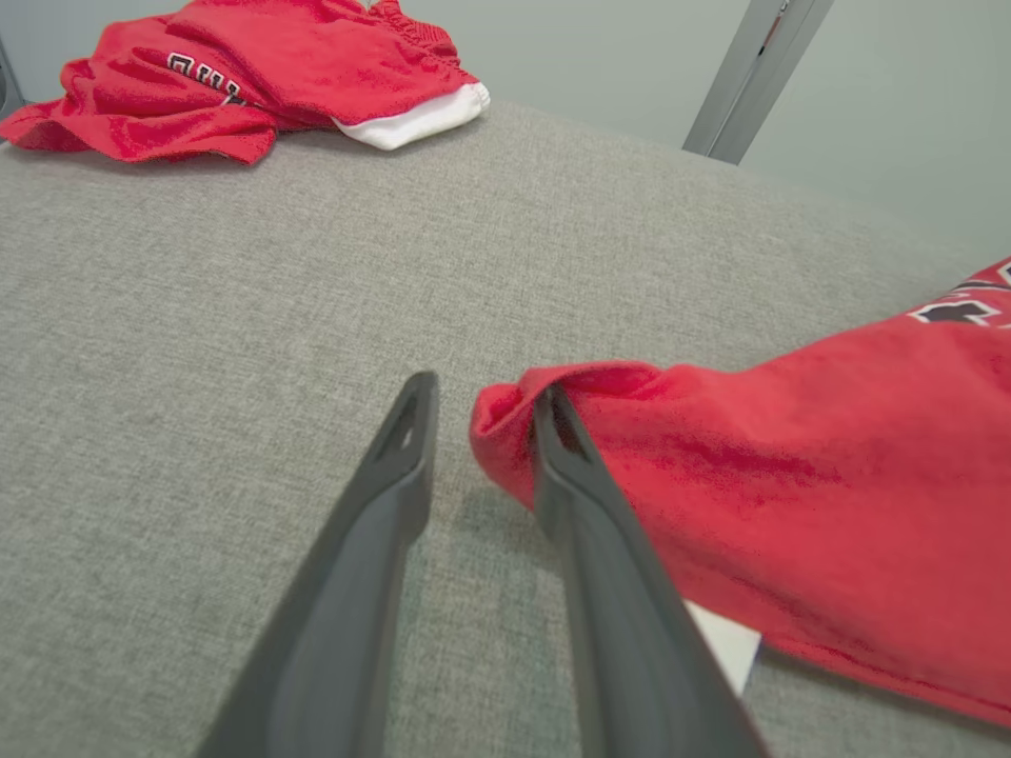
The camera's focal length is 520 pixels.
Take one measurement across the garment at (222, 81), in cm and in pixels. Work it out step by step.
Real size: about 20.5 cm
Edge pixels: (61, 81), (478, 81)
Size in the image = 478 - 61 = 417 px
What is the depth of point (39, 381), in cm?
13.7
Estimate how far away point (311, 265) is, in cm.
18.1
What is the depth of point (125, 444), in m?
0.129
